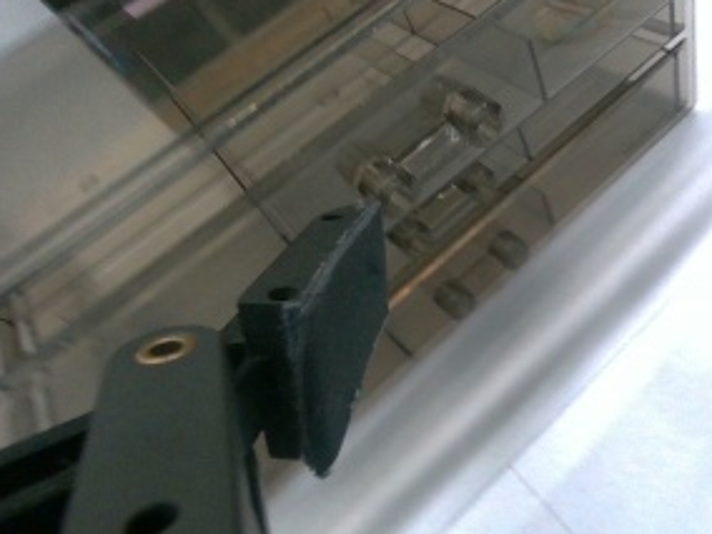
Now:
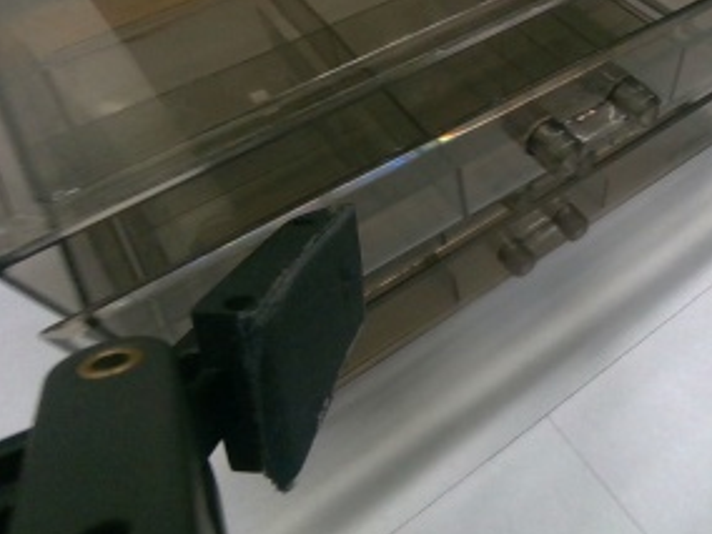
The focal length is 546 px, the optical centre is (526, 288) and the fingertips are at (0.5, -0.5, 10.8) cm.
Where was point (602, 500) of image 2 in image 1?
out of view
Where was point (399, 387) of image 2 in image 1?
[360, 457]
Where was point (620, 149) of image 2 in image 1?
[539, 159]
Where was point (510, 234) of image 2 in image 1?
[445, 275]
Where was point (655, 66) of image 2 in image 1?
[507, 66]
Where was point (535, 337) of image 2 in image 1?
[493, 379]
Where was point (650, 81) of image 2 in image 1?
[489, 84]
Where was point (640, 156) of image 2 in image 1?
[577, 159]
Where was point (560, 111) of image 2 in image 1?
[393, 145]
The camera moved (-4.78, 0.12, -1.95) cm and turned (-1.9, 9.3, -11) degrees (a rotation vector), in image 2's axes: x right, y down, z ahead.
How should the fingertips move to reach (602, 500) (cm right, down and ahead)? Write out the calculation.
Same point in image 1: out of view, so can't triangulate
Estimated depth ≈ 16.8 cm
Right of the camera = (x - centre x) · depth / focal length = (602 - 526) · 16.8 / 546 = 2.3 cm
Down from the camera = (y - centre y) · depth / focal length = (500 - 288) · 16.8 / 546 = 6.5 cm
From the fingertips = (right, down, depth) - fingertips = (2.3, 6.5, 16.8) - (0.5, -0.5, 10.8) = (1.8, 7.0, 6.0) cm
Between the fingers? no
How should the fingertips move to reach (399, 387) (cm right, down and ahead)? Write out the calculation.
Same point in image 1: (360, 457)
Lens distortion: small
Without the rotation = (360, 457) rotated by (1.9, -9.3, 11) degrees = (229, 403)
Disparity in x = 229 - 399 = -170 px
Pixels from centre = 229 - 526 = -297 px
Depth = (focal length · move right - pixels from centre · move ahead) / disparity = (546 · (-4.78) - (-297) · (-1.95)) / (-170) = (-2609.88 - 579.15) / (-170) = -3189.03 / (-170) = 18.8 cm
Right of the camera = (x - centre x) · depth / focal length = (399 - 526) · 18.8 / 546 = -4.4 cm
Down from the camera = (y - centre y) · depth / focal length = (387 - 288) · 18.8 / 546 = 3.4 cm
From the fingertips = (right, down, depth) - fingertips = (-4.4, 3.4, 18.8) - (0.5, -0.5, 10.8) = (-4.9, 3.9, 8.0) cm
Between the fingers? no
